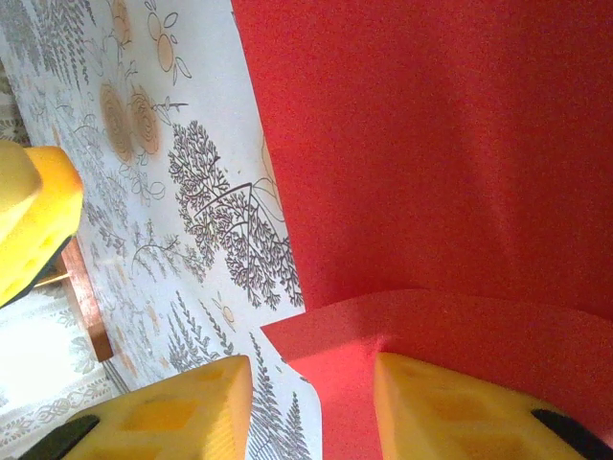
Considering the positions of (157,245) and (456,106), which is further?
(157,245)

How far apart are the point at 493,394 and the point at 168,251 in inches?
6.44

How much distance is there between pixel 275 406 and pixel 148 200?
117 millimetres

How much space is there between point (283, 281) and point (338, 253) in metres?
0.03

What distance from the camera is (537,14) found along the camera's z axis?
49 millimetres

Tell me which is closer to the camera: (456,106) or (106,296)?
(456,106)

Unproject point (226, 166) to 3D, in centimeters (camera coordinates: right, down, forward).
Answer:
(-2.7, -2.1, 12.2)

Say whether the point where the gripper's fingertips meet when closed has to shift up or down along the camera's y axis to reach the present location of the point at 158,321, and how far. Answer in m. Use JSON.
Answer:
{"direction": "down", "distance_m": 0.026}

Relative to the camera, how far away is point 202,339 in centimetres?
19.4

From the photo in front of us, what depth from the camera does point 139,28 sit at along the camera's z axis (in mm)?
138

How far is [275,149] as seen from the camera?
3.92 inches

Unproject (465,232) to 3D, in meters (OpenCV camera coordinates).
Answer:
(0.028, 0.000, 0.066)

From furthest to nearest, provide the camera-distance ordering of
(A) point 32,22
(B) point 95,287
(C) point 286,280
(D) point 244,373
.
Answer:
(B) point 95,287
(A) point 32,22
(C) point 286,280
(D) point 244,373

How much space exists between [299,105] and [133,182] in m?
0.14

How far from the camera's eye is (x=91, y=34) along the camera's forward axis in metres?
0.18

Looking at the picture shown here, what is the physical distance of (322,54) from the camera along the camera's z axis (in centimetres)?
7.9

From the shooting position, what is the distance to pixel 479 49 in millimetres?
56

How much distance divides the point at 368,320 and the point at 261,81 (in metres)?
0.07

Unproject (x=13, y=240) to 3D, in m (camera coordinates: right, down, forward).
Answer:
(-0.094, 0.003, 0.118)

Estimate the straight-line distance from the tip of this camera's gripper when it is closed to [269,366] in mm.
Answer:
56

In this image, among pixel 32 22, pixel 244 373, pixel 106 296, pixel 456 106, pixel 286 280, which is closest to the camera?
pixel 456 106

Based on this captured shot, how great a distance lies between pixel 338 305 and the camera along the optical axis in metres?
0.09

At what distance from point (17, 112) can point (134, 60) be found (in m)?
0.47

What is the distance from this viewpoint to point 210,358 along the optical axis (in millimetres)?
194

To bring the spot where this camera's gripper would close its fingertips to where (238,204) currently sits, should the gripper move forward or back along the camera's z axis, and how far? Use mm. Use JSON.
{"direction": "forward", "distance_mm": 31}

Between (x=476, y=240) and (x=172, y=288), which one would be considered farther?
(x=172, y=288)

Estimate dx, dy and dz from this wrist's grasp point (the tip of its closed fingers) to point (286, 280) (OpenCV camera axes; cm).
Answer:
(-0.8, -2.0, 2.3)
